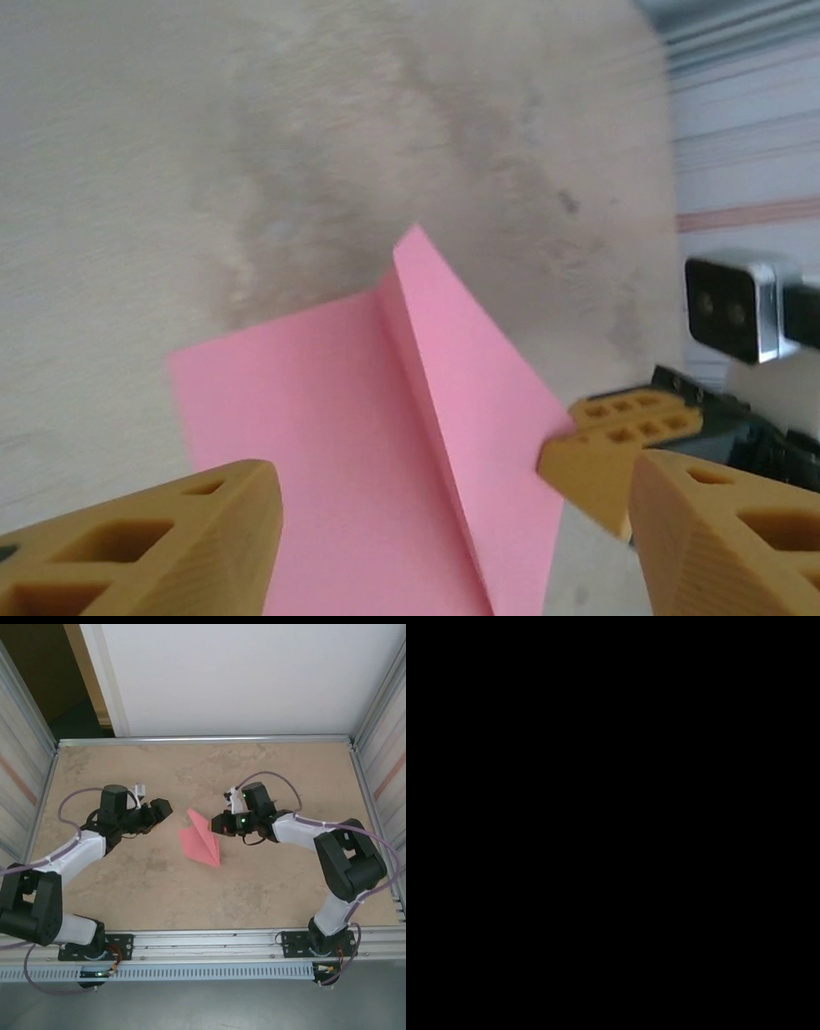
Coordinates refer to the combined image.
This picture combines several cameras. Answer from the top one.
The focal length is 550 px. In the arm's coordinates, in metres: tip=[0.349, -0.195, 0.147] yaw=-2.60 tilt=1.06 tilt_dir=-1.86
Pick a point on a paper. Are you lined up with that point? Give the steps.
Paper: at (326, 423)
Going straight down, the gripper lands at: (112, 425)
Error right in the picture: about 0.082 m
Error up in the picture: about -0.004 m
Picture right, in the arm's axes = (cos(yaw), sin(yaw)) = (cos(-2.60), sin(-2.60)) = (-0.857, -0.516)
Picture up, in the arm's axes = (-sin(yaw), cos(yaw)) = (0.516, -0.857)
Move = error right * picture right + error up * picture up = 0.082 * (-0.857, -0.516) + (-0.004) * (0.516, -0.857) = (-0.072, -0.039) m
New position = tip + move = (0.349, -0.195) + (-0.072, -0.039) = (0.277, -0.234) m
Length of the move = sqrt((-0.072)^2 + (-0.039)^2) = 0.082 m
Lined up (within 0.02 m)? 0.082 >= 0.02, so no
